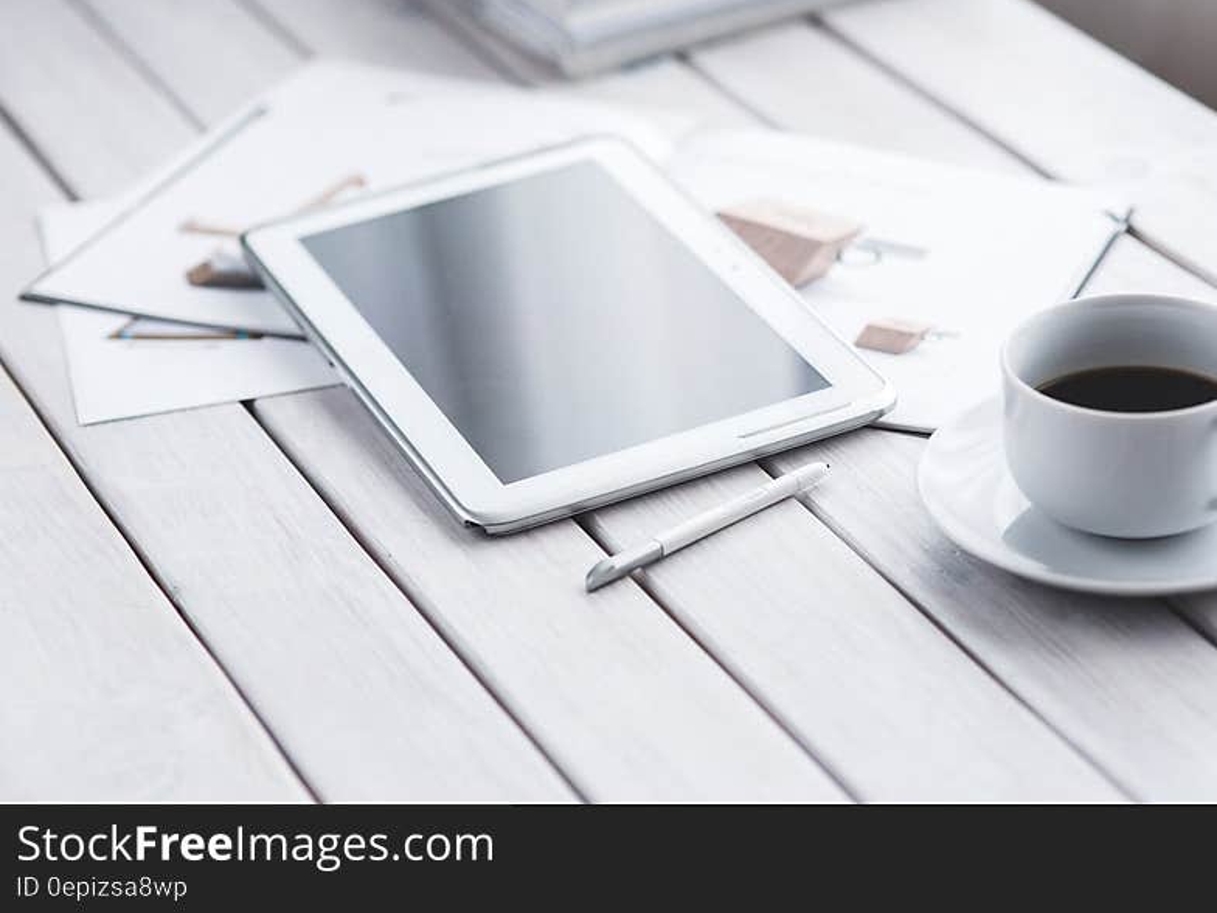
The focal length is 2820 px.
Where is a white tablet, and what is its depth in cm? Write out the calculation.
Position in the image: (561, 334)
Opposite edges: (249, 255), (891, 399)
Size in pixels = √((891 - 249)² + (399 - 255)²) = 658 px
Physical size ≈ 25.0 cm
Depth = focal length · physical size / size in pixels = 2820 · 25.0 / 658 = 107.1 cm
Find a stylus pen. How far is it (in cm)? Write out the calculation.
Position in the image: (707, 525)
Opposite edges: (585, 584), (828, 466)
Size in pixels = √((828 - 585)² + (584 - 466)²) = 270 px
Physical size ≈ 9.5 cm
Depth = focal length · physical size / size in pixels = 2820 · 9.5 / 270 = 99.2 cm
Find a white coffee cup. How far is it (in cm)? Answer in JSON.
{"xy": [1147, 443], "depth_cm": 91.7}
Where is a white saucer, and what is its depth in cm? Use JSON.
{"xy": [1118, 561], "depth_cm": 94.9}
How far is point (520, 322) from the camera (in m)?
1.080
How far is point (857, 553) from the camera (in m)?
0.987
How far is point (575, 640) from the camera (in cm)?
95.2
